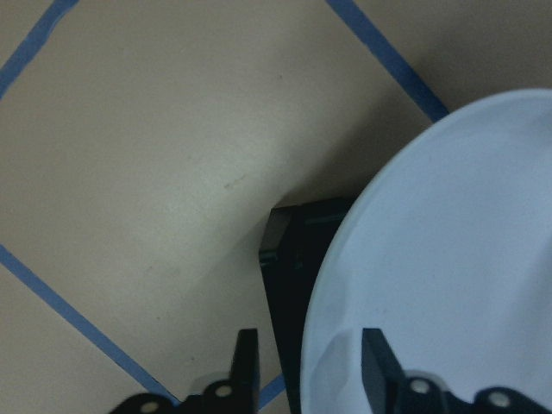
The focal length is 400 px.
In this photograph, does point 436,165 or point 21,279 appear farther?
point 21,279

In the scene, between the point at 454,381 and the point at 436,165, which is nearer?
the point at 436,165

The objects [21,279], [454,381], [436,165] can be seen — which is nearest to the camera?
[436,165]

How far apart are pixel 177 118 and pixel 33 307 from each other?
0.148 meters

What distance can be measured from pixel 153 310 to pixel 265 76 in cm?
15.2

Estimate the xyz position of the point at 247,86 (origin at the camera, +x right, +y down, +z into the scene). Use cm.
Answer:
(-1.7, -6.3, 21.0)

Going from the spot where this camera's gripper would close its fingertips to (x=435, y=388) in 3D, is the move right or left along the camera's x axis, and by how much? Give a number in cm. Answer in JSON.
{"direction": "right", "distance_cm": 3.2}

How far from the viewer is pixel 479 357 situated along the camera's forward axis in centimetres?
20.6

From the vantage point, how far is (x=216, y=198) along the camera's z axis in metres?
0.227

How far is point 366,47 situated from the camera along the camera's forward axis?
0.205 metres

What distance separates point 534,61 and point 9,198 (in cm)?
29.4

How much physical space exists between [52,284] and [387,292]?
196 millimetres

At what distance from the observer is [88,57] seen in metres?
0.210

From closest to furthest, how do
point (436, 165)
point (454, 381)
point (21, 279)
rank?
point (436, 165), point (454, 381), point (21, 279)

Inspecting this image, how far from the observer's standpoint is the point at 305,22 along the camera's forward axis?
202 millimetres

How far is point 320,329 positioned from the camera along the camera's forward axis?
173 mm

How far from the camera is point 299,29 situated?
0.203 m

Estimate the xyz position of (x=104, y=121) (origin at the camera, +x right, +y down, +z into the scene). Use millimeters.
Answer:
(-95, -46, 217)

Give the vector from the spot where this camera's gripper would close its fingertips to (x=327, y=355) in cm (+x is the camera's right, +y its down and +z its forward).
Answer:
(1.0, 0.9, 2.1)

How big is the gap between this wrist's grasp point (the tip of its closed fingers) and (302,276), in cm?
3.5

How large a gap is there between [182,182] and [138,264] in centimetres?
5.7

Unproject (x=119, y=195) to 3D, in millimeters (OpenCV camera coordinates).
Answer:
(-91, -6, 226)

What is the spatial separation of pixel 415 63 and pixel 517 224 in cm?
9.6

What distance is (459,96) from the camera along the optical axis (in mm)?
210

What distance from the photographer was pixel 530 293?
0.665 feet

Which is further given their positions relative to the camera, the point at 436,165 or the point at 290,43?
the point at 290,43

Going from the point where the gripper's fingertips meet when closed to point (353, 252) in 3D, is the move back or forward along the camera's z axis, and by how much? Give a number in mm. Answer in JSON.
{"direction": "forward", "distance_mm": 21}
